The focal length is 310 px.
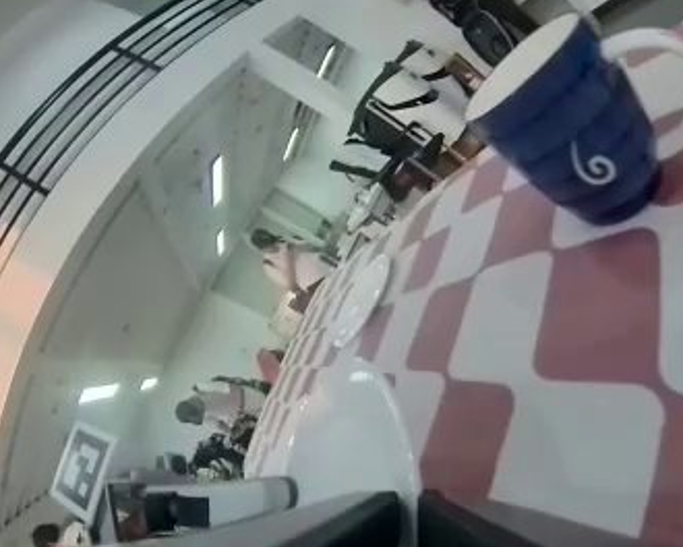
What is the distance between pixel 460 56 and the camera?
2469 mm

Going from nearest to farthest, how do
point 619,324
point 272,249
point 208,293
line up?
point 619,324, point 272,249, point 208,293

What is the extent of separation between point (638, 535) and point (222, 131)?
4.84 meters

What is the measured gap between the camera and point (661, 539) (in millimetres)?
41

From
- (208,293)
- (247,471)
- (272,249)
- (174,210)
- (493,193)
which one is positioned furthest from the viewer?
(208,293)

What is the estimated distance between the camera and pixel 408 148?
2.52 m

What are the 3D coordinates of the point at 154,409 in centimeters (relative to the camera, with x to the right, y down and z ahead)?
(-341.5, 221.5, 497.6)

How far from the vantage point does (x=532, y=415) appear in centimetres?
11.8

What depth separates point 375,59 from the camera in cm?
335.2

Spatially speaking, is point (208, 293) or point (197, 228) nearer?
point (197, 228)

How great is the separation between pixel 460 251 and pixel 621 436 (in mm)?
219

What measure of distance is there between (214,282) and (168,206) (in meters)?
2.42

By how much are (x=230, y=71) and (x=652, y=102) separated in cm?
363.2

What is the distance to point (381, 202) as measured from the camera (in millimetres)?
3054

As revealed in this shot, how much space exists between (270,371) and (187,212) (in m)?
2.69

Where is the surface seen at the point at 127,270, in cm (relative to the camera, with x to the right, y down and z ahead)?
(-260.5, -12.3, 362.7)

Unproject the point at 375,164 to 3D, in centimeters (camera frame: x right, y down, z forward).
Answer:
(24.0, -83.3, 238.7)

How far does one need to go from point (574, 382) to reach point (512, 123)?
11.6cm

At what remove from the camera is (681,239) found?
0.294 ft

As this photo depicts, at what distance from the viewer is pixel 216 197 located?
14.943ft

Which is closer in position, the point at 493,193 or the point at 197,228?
the point at 493,193

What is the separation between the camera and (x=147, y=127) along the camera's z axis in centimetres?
246.2

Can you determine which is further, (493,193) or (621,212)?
(493,193)
